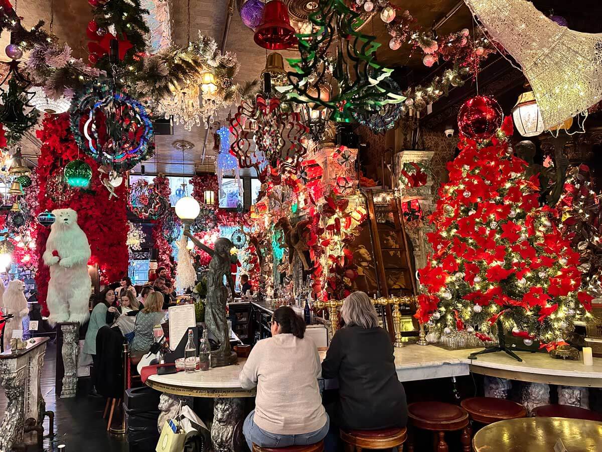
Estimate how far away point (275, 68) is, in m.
4.00
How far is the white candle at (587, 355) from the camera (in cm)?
343.9
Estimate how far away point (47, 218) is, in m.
6.77
